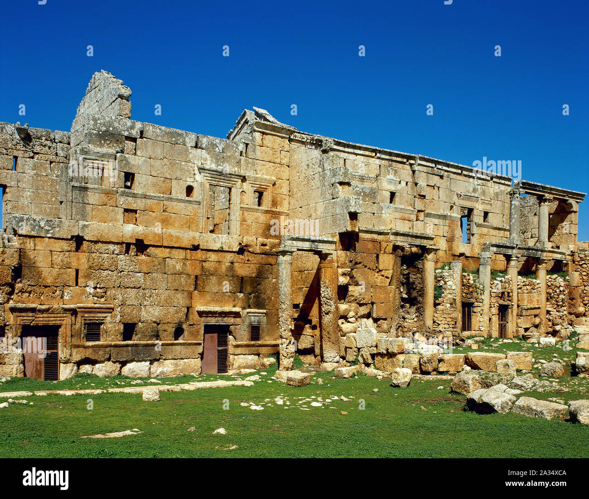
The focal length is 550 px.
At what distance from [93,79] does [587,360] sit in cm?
1633

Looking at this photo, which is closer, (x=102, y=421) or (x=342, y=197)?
(x=102, y=421)

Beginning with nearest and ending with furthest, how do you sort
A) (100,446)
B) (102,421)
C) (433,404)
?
(100,446)
(102,421)
(433,404)

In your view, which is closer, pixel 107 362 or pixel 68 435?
pixel 68 435

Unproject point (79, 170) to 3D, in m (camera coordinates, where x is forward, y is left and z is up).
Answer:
(15.01, 5.90, 2.17)

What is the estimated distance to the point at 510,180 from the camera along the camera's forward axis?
102 ft

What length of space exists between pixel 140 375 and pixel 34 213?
18.0ft

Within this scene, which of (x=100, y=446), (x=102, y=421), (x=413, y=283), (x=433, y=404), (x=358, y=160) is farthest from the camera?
(x=358, y=160)

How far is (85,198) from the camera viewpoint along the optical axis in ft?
49.1

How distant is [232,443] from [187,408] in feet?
9.73

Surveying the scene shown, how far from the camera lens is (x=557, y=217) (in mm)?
28875

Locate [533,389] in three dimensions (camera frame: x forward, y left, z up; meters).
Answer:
(11.62, -5.06, -2.96)

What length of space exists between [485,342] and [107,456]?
1836cm

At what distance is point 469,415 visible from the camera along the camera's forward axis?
10.2 meters

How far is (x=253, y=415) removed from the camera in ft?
34.5

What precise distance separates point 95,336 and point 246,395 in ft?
16.0

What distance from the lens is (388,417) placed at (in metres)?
10.4

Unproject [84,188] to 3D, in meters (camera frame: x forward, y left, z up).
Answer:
(14.91, 5.73, 1.67)

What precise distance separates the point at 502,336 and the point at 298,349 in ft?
38.3

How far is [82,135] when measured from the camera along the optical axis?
15.4 meters

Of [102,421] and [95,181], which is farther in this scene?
[95,181]

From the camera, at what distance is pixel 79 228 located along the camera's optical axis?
48.0 ft

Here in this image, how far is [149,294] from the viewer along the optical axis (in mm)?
15594
